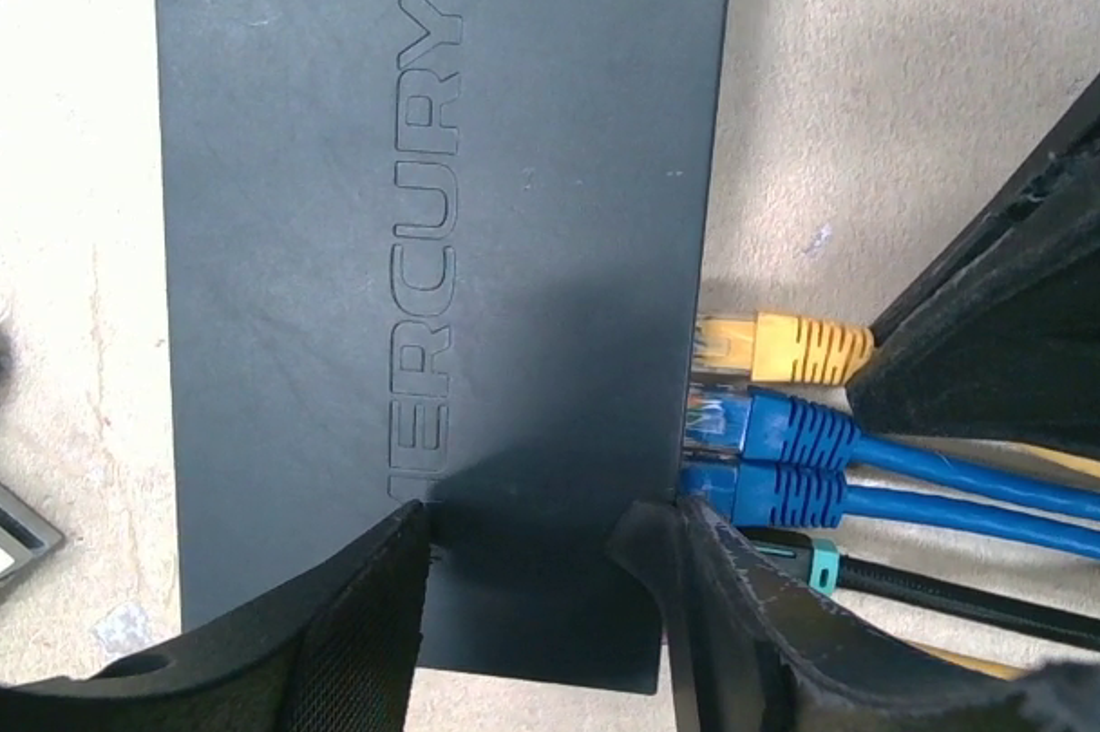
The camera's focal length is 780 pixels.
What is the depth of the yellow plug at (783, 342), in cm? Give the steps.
Actual size ≈ 1.3 cm
Endpoints: (782, 383), (784, 316)
Size in pixels = √((784 - 782)² + (383 - 316)²) = 67 px
Depth = focal length · actual size / size in pixels = 780 · 1.3 / 67 = 15.1 cm
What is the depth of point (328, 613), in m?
0.088
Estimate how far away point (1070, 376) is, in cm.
11.9
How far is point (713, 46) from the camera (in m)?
0.129
